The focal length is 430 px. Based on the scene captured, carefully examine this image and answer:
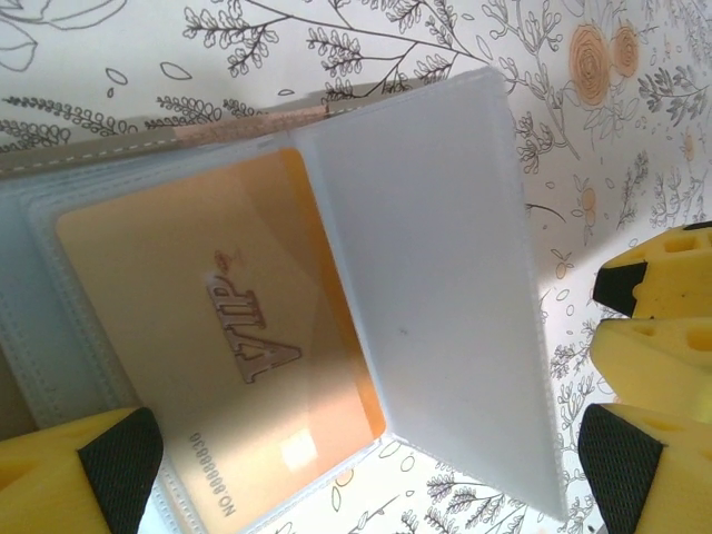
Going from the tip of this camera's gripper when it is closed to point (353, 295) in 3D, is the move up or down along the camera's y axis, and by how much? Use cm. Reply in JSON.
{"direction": "up", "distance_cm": 2.6}

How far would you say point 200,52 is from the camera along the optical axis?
107 mm

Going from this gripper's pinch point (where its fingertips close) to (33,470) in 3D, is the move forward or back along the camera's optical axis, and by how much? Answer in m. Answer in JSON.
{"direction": "back", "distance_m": 0.027}

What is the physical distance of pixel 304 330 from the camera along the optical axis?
0.381 feet

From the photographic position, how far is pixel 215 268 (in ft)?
0.337

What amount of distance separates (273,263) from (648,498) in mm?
89

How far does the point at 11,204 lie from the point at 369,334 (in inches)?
3.51

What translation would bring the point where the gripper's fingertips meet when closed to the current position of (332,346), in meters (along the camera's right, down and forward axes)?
(-0.010, -0.012, 0.027)

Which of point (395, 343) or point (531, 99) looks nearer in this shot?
point (395, 343)

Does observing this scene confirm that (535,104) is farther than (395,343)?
Yes

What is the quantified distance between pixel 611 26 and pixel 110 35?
0.777ft

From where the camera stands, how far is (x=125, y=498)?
0.269ft

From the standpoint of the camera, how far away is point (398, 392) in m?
0.127

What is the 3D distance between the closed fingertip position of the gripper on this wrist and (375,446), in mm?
61

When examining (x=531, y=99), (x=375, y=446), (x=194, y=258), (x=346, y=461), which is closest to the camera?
(x=194, y=258)

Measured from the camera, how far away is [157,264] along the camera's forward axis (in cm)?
9.6

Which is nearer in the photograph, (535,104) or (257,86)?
(257,86)

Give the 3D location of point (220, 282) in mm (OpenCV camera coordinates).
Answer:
(-33, 3, 104)

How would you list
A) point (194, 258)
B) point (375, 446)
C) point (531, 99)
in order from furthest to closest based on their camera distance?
1. point (531, 99)
2. point (375, 446)
3. point (194, 258)

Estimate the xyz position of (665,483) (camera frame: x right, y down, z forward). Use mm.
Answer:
(48, 34, 68)

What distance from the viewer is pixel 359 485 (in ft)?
0.477

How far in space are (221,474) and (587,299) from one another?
197mm

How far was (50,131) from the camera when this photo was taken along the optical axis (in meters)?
0.091

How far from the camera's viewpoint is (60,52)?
0.298 feet

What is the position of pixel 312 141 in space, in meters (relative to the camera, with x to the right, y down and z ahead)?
(-0.013, -0.033, 0.115)

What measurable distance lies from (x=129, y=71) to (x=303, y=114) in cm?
4.5
